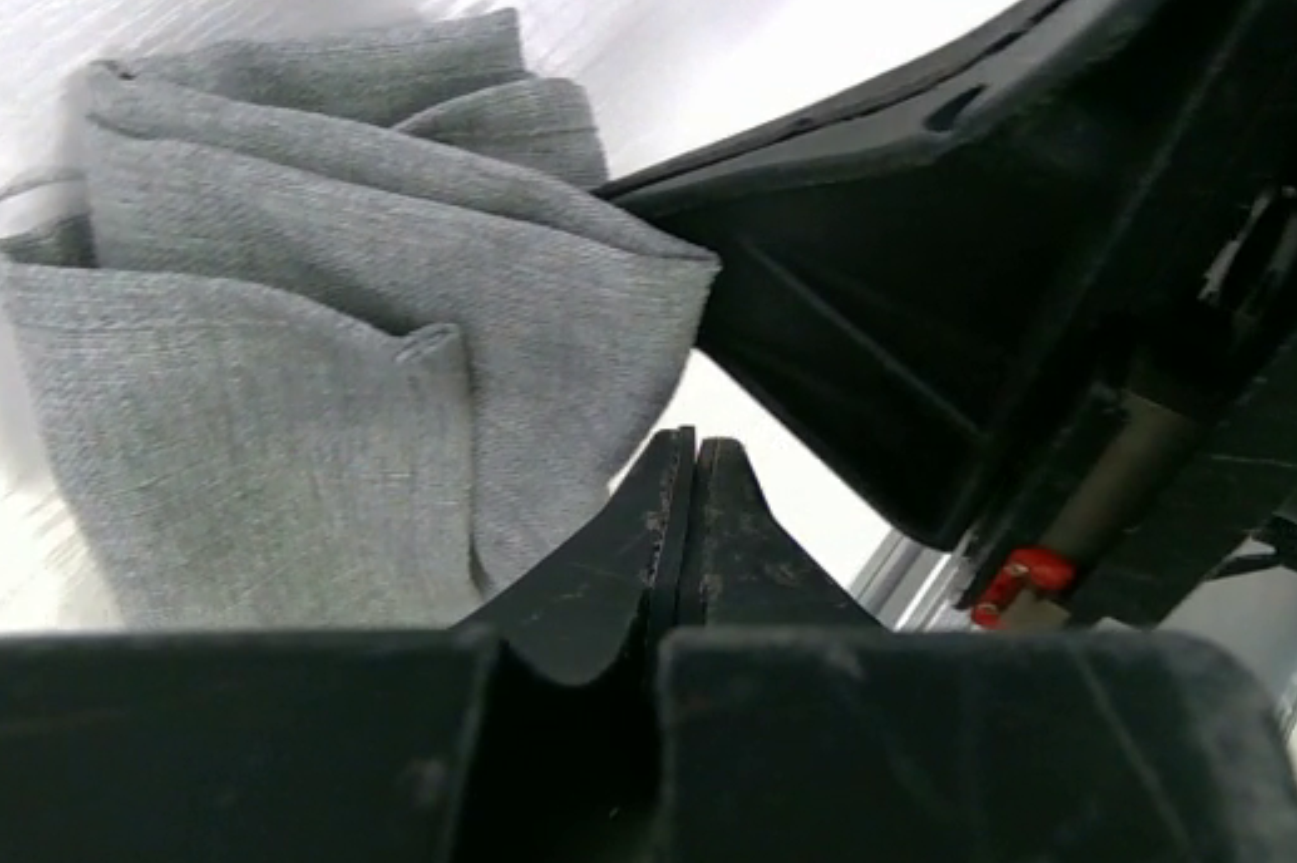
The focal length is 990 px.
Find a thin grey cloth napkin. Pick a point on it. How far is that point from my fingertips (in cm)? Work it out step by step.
Where the fingertips would meet: at (698, 449), depth ≈ 14.9 cm
Thin grey cloth napkin: at (347, 354), depth ≈ 15.4 cm
Ahead = object depth - fingertip depth = 15.4 - 14.9 = 0.5 cm
Right of the fingertips ≈ -5.6 cm
Down from the fingertips ≈ -1.4 cm
Distance = √(ahead² + right² + down²) = √(0.5² + (-5.6)² + (-1.4)²) = 5.8 cm
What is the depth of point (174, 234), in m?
0.151
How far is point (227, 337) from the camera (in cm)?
15.0
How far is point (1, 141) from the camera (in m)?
0.146
